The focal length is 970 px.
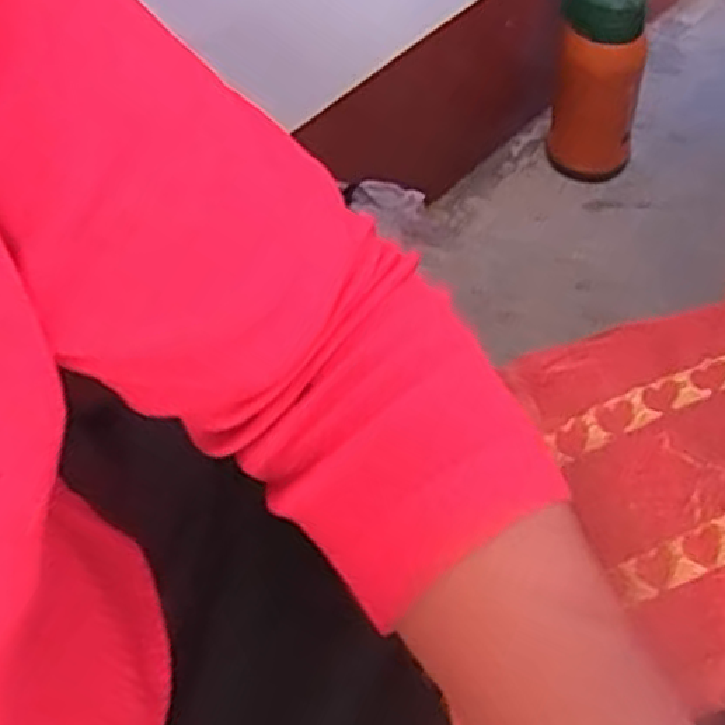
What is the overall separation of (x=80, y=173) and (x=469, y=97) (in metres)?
0.76

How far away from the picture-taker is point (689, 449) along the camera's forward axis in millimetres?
303

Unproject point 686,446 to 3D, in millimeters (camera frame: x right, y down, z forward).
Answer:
(105, 26, 303)

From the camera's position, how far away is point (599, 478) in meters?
0.32

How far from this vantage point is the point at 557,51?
2.738 ft

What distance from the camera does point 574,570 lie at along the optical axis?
260 millimetres

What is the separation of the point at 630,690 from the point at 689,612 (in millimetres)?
75

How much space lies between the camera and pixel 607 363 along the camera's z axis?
33.6 centimetres

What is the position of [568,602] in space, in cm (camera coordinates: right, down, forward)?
(5.4, 6.0, 25.1)

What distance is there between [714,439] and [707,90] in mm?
806

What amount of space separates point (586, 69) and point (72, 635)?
2.089 ft

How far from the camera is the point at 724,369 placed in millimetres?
308

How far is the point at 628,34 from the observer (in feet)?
2.53

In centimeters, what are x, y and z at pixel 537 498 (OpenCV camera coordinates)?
(5.0, 3.7, 27.1)

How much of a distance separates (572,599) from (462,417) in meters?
0.06

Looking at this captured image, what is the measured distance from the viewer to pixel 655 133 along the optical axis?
37.77 inches

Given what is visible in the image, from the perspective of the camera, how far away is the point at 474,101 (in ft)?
3.08
